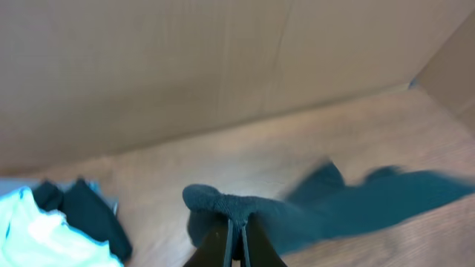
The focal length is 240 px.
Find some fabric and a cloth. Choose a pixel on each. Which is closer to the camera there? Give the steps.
Fabric: at (90, 215), depth ~ 42.8 cm
Cloth: at (41, 243), depth ~ 36.6 cm
Compare the depths: 36.6 < 42.8
Closer to the camera: cloth
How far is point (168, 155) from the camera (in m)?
0.65
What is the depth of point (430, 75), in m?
0.89
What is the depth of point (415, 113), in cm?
84.9
